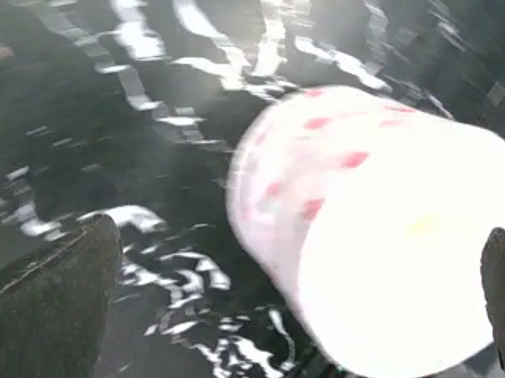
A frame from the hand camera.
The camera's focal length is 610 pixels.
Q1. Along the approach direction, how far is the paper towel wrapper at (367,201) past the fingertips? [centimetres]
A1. approx. 5.3 centimetres

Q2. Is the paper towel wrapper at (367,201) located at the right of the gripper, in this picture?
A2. yes

